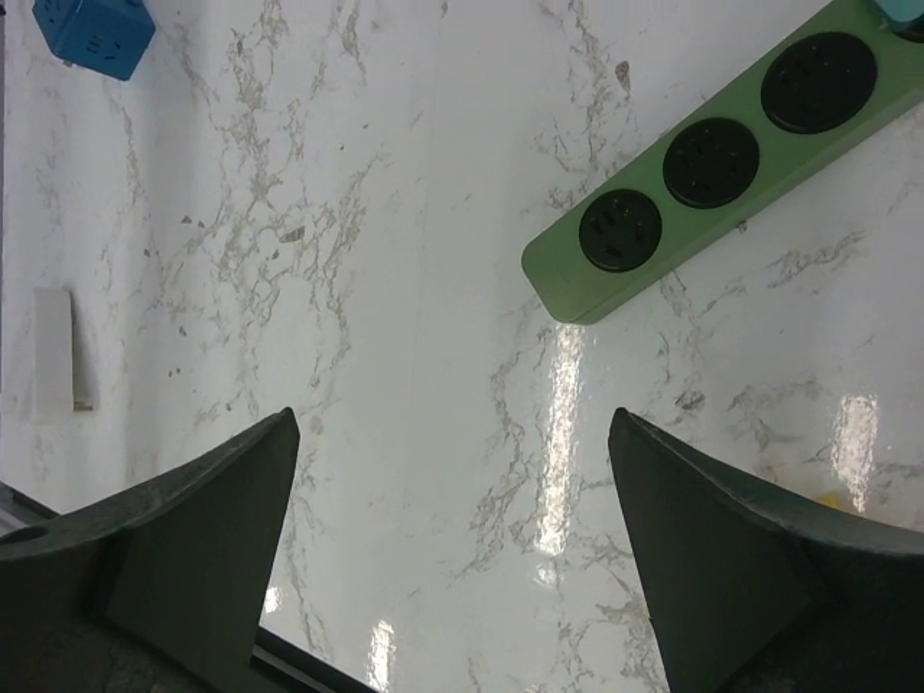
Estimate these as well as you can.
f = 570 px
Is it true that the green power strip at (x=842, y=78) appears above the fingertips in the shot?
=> Yes
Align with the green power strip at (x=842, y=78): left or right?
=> Right
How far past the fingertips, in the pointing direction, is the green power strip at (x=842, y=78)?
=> 12.8 centimetres
